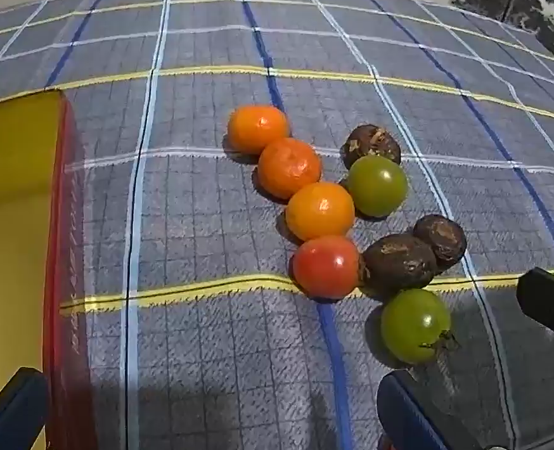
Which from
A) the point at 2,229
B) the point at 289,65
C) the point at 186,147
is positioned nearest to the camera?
the point at 2,229

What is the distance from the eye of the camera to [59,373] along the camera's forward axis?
0.378 feet

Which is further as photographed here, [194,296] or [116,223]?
[116,223]

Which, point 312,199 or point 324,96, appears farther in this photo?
point 324,96

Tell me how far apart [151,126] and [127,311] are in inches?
5.91

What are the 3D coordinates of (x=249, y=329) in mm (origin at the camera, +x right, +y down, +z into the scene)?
(-12, 49, 177)

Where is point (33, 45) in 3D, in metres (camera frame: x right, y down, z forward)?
(-0.278, -0.224, 0.363)

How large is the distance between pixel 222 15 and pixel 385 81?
0.699ft

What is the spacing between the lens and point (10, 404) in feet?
0.23

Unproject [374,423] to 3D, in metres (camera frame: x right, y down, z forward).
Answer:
(0.049, 0.091, 0.162)

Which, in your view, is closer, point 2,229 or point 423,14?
point 2,229

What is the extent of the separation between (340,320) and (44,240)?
17.5 centimetres

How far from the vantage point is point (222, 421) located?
0.15m

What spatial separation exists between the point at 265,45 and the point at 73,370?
348mm

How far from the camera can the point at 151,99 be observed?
29.5 centimetres

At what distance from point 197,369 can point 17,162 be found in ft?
0.67

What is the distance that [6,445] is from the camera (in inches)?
2.46

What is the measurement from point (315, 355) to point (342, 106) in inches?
8.46

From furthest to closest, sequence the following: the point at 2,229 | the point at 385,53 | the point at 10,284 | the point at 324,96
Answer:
the point at 385,53 → the point at 324,96 → the point at 2,229 → the point at 10,284

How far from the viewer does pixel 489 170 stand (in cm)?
29.0

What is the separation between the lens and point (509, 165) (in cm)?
30.1

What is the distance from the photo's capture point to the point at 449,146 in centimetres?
30.1

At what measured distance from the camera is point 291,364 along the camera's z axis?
0.551 ft
